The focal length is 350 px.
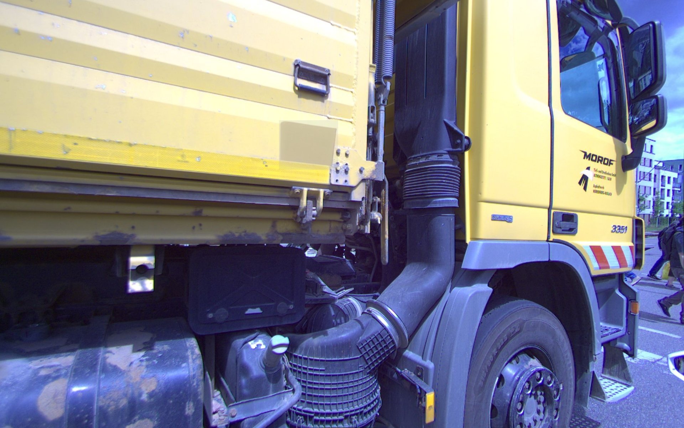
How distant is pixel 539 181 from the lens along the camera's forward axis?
177 centimetres

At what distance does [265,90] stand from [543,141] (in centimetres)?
142

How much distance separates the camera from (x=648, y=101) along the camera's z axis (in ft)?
6.96

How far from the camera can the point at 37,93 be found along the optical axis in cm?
103

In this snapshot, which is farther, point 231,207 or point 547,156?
point 547,156

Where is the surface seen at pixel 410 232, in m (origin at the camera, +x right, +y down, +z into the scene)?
(0.32, 0.07, 1.72)

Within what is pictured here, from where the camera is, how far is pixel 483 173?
146 centimetres

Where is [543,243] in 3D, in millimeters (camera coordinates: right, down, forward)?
(1060, 138, 1873)

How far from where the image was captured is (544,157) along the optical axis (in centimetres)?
185

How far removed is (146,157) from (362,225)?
1.66m

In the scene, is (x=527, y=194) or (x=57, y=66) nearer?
(x=57, y=66)

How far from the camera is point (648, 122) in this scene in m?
2.12

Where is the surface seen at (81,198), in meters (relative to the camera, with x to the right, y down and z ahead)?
(-0.77, -0.05, 1.03)

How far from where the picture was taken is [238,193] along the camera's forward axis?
1.13 m

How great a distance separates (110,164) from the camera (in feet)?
3.70

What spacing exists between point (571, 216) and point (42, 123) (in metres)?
2.40

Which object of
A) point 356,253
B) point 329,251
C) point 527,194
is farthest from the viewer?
point 329,251

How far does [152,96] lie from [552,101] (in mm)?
1958

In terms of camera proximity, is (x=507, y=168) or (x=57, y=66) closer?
(x=57, y=66)

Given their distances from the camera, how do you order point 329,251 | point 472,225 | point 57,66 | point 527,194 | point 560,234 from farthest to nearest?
point 329,251
point 560,234
point 527,194
point 472,225
point 57,66

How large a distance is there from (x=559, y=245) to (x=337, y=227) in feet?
5.06

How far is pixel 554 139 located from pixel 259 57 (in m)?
1.60

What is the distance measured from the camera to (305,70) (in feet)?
3.52
